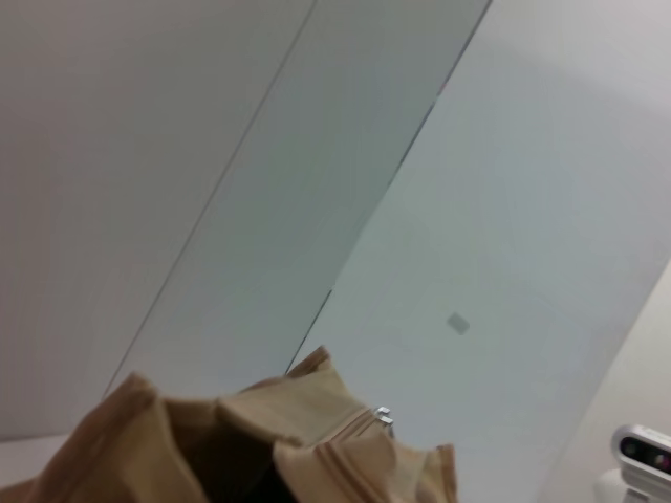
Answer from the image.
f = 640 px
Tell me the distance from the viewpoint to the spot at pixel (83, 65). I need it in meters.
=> 0.438 meters
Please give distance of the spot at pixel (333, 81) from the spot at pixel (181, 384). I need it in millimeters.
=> 389 millimeters
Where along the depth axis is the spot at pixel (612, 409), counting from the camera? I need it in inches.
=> 39.9 inches
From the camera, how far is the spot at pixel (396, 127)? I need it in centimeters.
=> 90.1 centimeters
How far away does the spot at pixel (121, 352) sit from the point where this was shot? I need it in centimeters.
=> 62.5 centimeters
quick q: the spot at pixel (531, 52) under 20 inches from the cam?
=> No
